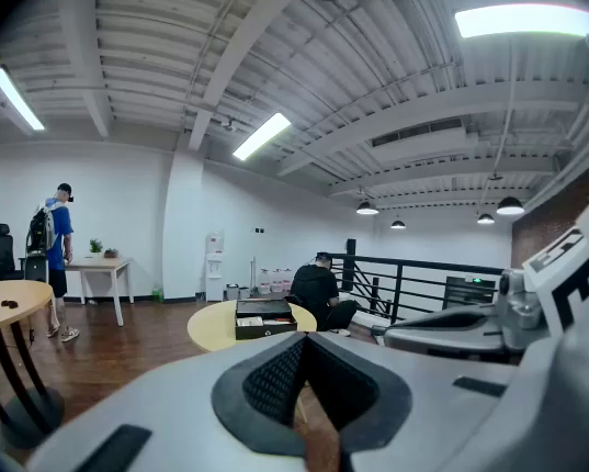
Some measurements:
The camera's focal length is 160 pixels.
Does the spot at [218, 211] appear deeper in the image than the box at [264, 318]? Yes
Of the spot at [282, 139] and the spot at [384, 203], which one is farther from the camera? spot at [384, 203]
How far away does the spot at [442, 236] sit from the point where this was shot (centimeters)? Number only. 440
